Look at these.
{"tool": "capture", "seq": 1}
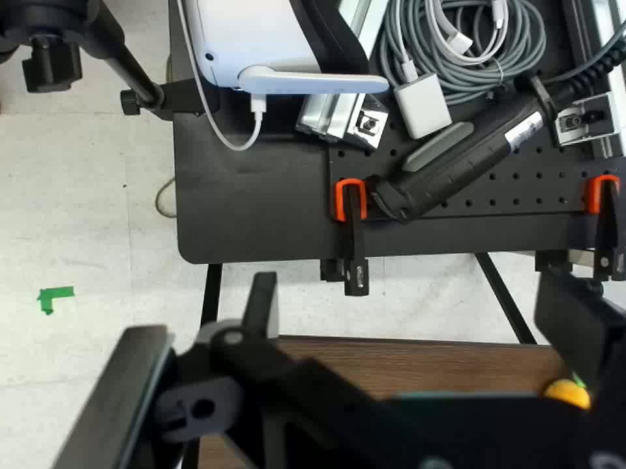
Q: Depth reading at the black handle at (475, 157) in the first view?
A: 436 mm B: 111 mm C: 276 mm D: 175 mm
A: A
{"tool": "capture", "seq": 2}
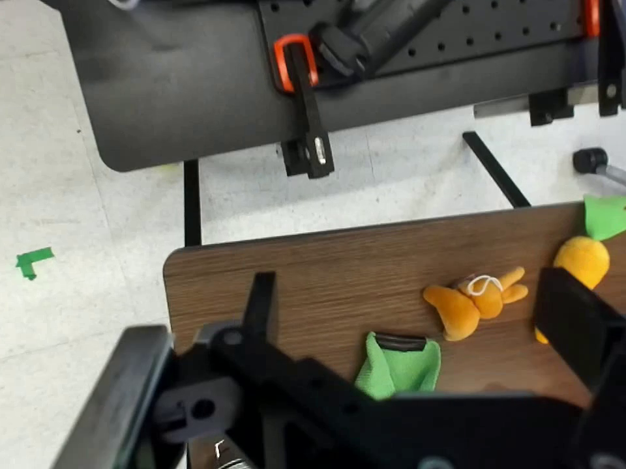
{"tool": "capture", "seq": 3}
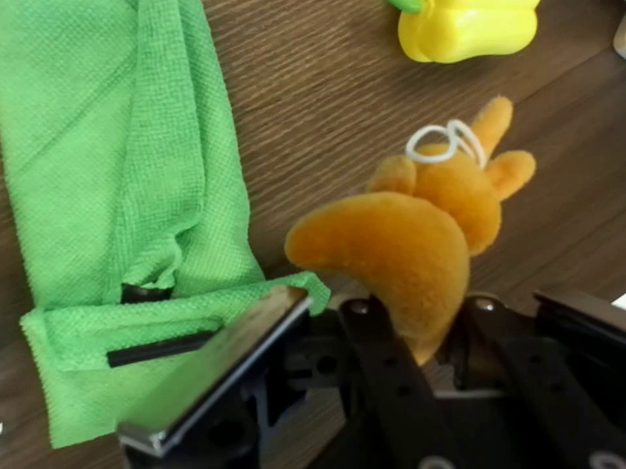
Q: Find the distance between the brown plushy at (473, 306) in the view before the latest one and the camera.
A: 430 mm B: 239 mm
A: A
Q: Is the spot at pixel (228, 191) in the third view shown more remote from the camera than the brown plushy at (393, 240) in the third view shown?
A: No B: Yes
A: B
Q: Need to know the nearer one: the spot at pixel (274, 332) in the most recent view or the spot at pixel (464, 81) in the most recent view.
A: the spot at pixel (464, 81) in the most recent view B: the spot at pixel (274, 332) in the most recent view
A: B
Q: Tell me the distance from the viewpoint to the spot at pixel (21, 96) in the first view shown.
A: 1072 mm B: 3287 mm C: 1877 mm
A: A
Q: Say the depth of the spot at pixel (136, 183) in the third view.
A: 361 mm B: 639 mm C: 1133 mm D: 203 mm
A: D
